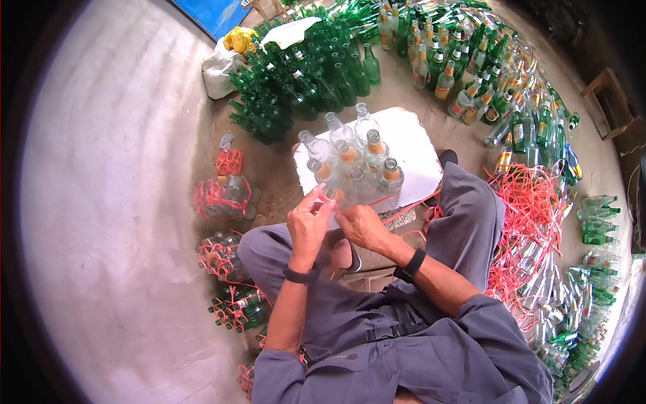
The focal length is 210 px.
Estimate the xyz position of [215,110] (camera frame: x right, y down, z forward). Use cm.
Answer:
(-81.3, -61.5, 111.6)

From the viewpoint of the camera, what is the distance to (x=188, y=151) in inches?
34.78

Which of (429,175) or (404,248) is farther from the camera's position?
(429,175)

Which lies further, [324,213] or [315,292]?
[315,292]

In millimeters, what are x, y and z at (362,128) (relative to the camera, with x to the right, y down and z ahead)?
(65, -187, 498)

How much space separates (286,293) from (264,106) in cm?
75.1

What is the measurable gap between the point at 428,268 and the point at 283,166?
81.0 cm

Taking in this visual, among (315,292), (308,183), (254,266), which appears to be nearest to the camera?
(254,266)

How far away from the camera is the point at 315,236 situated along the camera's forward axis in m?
0.38

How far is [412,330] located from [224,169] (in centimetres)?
114.1

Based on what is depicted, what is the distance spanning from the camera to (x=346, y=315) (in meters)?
0.41

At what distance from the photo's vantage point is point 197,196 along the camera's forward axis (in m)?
0.76

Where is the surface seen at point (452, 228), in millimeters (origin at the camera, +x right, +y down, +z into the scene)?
(229, 52, 365)

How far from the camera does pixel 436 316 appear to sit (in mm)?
355

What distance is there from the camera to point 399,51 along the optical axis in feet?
2.83

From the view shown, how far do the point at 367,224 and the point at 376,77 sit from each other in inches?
30.07

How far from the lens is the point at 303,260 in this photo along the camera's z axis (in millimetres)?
372

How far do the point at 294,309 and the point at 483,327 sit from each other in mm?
335

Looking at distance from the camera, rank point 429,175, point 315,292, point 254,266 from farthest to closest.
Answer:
point 429,175
point 315,292
point 254,266

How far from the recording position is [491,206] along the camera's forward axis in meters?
0.30

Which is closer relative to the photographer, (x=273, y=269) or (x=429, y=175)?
(x=273, y=269)

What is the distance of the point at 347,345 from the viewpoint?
0.34m

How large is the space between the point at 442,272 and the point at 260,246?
0.38 metres
